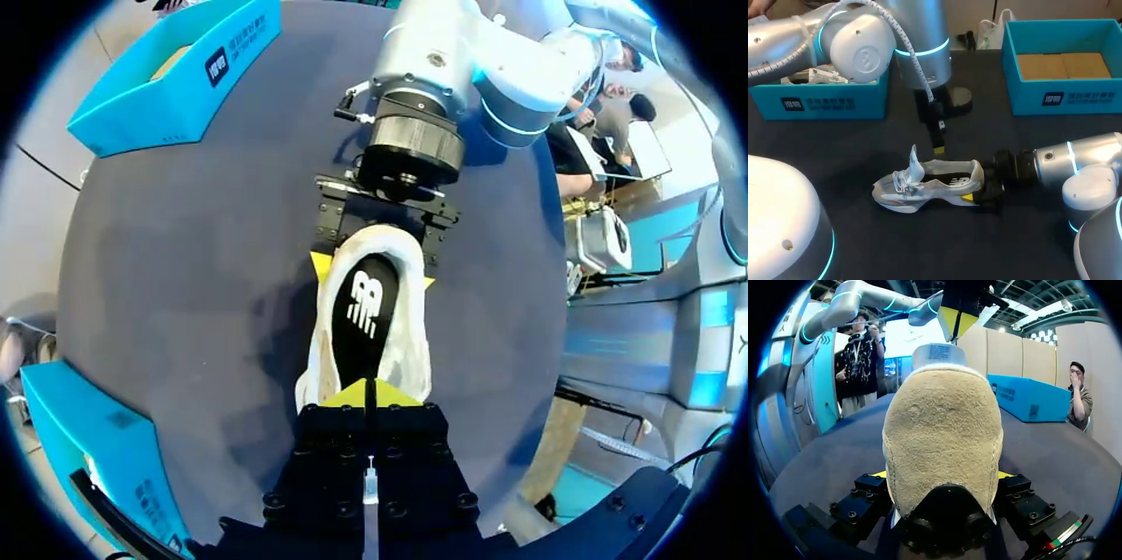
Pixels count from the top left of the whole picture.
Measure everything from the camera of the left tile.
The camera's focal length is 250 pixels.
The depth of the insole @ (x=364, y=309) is 232 mm.
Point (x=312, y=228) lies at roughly 274 mm from the camera.
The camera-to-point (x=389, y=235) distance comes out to 162 mm.
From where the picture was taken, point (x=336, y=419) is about 77 mm away.
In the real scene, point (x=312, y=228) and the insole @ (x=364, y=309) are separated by 116 mm, point to point.
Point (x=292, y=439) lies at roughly 244 mm from the camera.
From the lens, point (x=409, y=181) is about 156 mm away.
